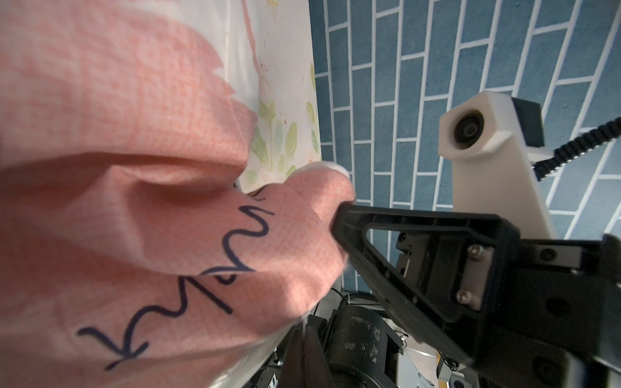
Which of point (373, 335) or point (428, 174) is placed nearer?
point (373, 335)

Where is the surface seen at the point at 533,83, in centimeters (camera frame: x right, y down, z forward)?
(32.6, -15.8, 31.1)

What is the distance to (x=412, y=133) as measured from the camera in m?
0.395

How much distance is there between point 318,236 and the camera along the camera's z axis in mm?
90

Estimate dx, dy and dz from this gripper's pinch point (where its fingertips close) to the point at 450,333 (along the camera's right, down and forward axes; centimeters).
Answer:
(6.4, 0.5, 0.1)

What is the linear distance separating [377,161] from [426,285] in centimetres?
35.9

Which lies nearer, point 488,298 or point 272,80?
point 488,298

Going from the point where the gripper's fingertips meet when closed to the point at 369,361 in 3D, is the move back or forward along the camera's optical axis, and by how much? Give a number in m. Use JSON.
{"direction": "forward", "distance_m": 0.118}

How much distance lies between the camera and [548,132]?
326 millimetres

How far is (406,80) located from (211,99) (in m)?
0.395

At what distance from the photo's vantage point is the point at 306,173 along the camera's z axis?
0.104 metres

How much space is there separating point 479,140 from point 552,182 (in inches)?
14.58

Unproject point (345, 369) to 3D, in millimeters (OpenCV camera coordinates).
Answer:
(38, 152, 209)

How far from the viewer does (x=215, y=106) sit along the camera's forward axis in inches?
2.69

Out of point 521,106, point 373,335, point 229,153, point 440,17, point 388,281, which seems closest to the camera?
point 229,153

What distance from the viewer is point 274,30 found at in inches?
9.83

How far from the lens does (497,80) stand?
1.067 feet

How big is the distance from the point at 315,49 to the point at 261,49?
0.216m

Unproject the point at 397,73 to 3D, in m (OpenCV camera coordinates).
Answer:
(0.154, -0.202, 0.368)

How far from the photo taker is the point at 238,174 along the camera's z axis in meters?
0.091

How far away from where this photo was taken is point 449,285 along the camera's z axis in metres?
0.102

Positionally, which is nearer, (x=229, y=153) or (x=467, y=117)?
(x=229, y=153)

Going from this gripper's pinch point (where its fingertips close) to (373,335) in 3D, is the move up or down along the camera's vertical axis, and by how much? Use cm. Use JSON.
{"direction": "down", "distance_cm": 8.4}

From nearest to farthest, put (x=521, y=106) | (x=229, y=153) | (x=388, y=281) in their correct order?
(x=229, y=153)
(x=388, y=281)
(x=521, y=106)

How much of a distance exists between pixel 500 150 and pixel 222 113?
14.3cm

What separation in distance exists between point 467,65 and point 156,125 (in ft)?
1.421

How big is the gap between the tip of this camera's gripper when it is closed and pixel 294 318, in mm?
16
